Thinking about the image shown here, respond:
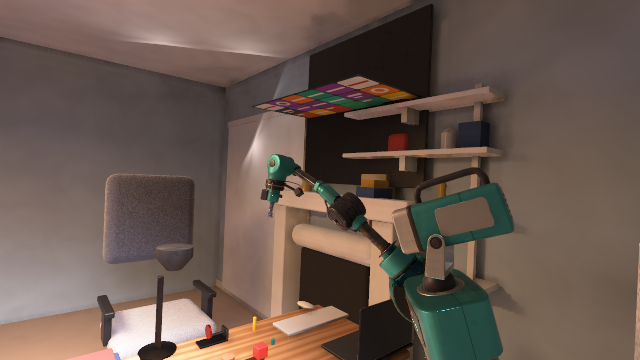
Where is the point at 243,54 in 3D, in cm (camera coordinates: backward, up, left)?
(-306.9, 118.9, 72.5)

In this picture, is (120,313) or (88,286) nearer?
(120,313)

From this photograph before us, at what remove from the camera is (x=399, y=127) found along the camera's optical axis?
6.703 feet

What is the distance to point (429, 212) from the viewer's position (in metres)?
0.689

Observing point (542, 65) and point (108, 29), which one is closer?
point (542, 65)

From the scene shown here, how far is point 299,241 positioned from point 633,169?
1973 millimetres

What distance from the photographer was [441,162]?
188.9cm

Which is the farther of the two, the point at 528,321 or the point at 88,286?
the point at 88,286

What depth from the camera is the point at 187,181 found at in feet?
7.510

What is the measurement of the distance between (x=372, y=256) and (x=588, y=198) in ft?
3.490

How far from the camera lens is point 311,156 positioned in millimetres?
2717

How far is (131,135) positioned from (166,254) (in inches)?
113.41

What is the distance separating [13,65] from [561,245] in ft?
14.325

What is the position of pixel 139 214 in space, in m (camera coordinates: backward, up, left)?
(-2.094, -0.223, 1.167)

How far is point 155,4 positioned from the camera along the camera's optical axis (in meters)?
2.225

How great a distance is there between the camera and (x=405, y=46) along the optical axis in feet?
6.655

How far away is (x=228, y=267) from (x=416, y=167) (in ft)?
9.314

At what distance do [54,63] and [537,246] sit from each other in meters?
4.195

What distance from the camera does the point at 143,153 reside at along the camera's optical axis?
12.006ft

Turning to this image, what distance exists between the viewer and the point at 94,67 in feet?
10.975

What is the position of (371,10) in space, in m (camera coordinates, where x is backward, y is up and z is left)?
(-2.180, 1.141, -0.347)

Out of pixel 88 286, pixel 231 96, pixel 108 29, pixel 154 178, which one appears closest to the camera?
pixel 154 178

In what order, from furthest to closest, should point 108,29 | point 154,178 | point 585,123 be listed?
1. point 108,29
2. point 154,178
3. point 585,123
